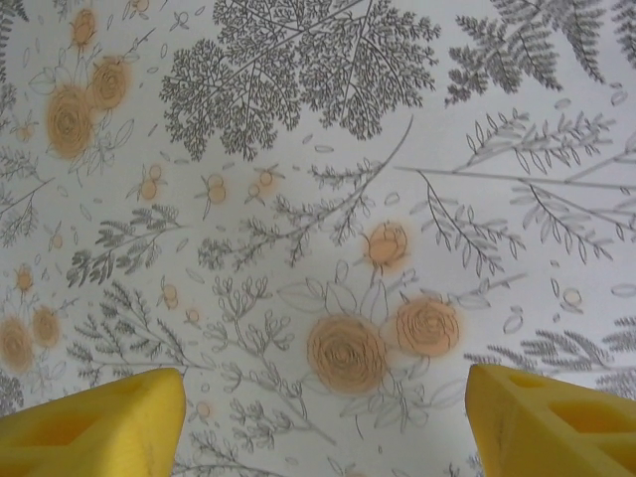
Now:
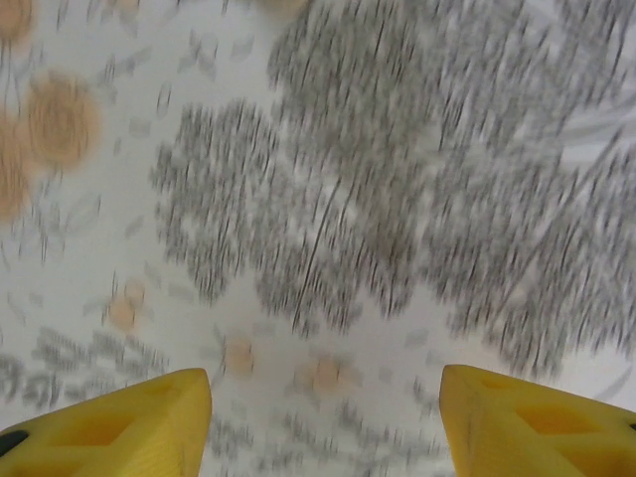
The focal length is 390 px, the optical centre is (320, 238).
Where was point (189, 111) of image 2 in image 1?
[177, 52]
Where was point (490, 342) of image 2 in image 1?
[344, 126]
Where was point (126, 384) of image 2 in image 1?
[153, 239]
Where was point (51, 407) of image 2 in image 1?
[107, 279]
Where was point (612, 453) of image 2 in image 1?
on the gripper
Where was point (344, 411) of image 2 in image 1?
[279, 203]
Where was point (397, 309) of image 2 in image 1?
[294, 125]
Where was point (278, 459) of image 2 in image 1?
[247, 255]
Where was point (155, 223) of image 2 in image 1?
[164, 122]
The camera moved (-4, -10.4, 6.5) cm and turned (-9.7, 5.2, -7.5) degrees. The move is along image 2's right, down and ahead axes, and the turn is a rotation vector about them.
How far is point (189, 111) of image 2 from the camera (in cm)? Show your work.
In image 1: (177, 52)
Lens distortion: small
With the camera's turn undone = (177, 52) rotated by (9.7, -5.2, 7.5) degrees = (151, -70)
Parallax in y = -70 - 111 = -181 px
Pixels from centre = -70 - 238 = -308 px
Depth = (focal length · move down - pixels from centre · move ahead) / parallax = (390 · (-10.4) - (-308) · 6.5) / (-181) = (-4056 - (-2002)) / (-181) = -2054 / (-181) = 11.3 cm
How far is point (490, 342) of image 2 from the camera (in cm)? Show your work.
In image 1: (344, 126)
Lens distortion: small
With the camera's turn undone = (344, 126) rotated by (9.7, -5.2, 7.5) degrees = (329, 53)
Parallax in y = 53 - 342 = -289 px
Pixels from centre = 53 - 238 = -185 px
Depth = (focal length · move down - pixels from centre · move ahead) / parallax = (390 · (-10.4) - (-185) · 6.5) / (-289) = (-4056 - (-1202.5)) / (-289) = -2853.5 / (-289) = 9.9 cm
